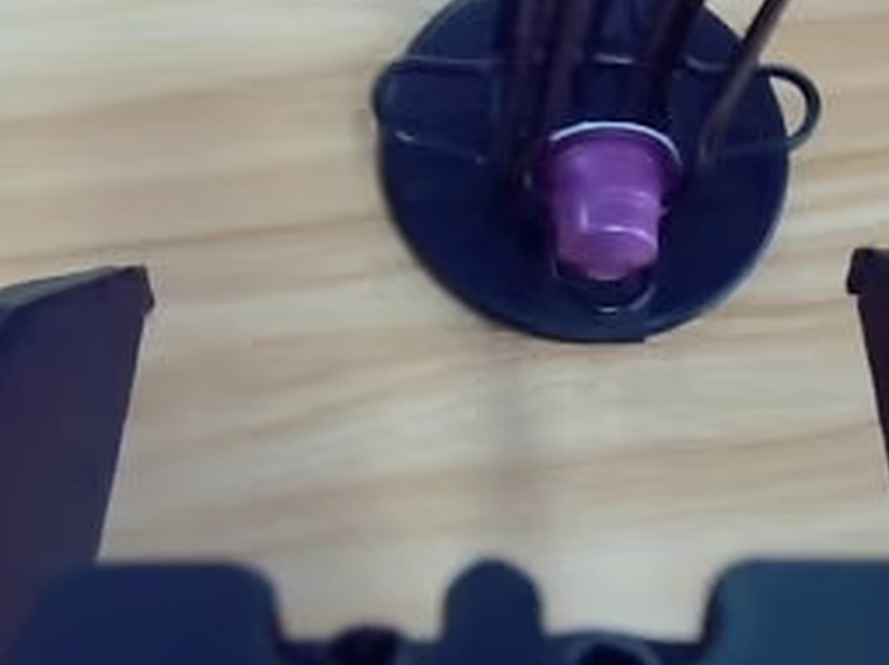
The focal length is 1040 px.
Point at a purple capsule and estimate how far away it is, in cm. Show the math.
Location: (589, 197)
Edges: (610, 124), (610, 281)
Size in pixels = 281 − 124 = 157 px
Real size ≈ 3.6 cm
Depth = focal length × real size ÷ size in pixels = 1040 × 3.6 ÷ 157 = 23.8 cm
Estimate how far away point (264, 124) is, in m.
0.281
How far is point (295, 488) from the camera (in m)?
0.252
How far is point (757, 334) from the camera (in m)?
0.273
